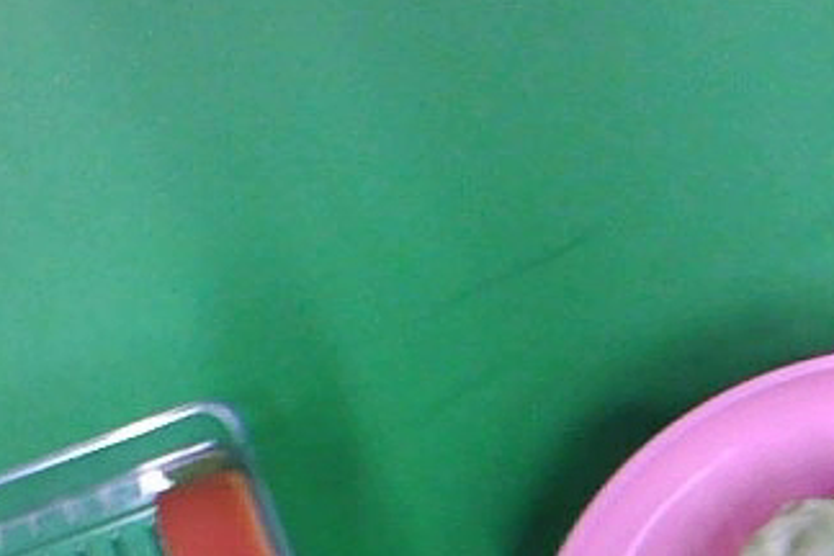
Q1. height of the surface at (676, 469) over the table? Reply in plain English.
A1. The surface at (676, 469) is 1.8 centimetres above the table.

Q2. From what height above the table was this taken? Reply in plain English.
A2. The lens's height over the table is 37.1 centimetres.

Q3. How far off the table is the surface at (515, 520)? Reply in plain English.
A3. Measured up from the table, the surface at (515, 520) is at 0.0 centimetres.

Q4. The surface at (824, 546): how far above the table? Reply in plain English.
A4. Measured up from the table, the surface at (824, 546) is at 2.9 centimetres.

